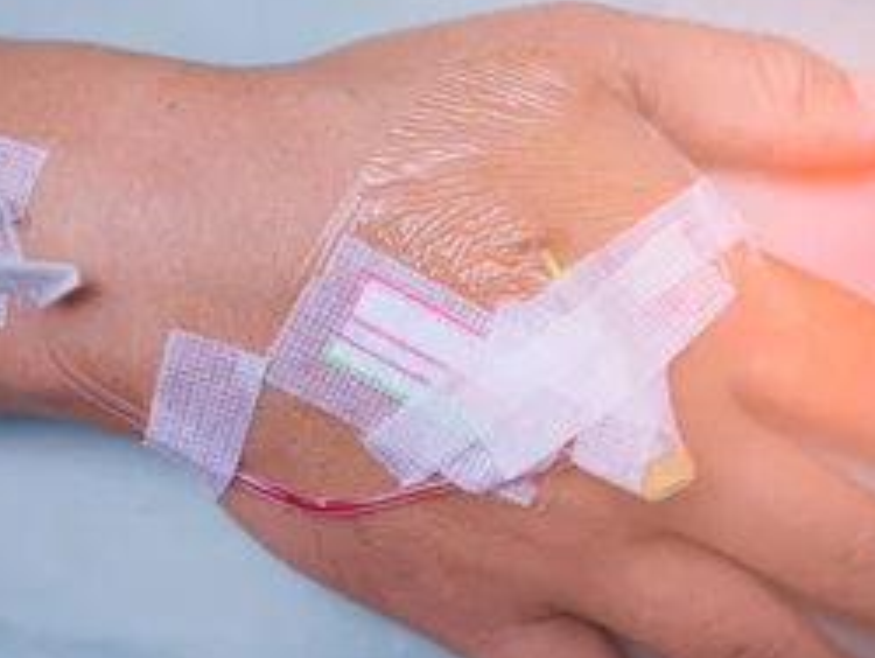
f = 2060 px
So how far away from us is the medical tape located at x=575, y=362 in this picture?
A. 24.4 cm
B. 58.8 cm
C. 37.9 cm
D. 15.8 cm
C. 37.9 cm
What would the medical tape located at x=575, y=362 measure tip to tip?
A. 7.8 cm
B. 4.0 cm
A. 7.8 cm
